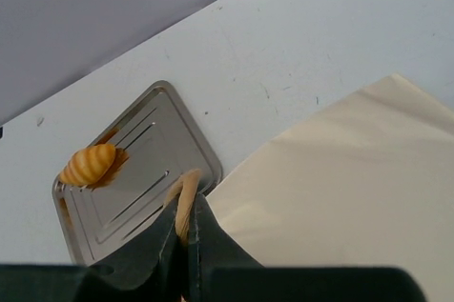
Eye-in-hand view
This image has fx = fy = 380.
Operator: Should a person facing the camera turn left to look at the croissant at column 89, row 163?
a. no
b. yes
Robot: a. no
Operator: Should the camera pan right to bring the croissant to the centre of the shot?
a. yes
b. no
Robot: b. no
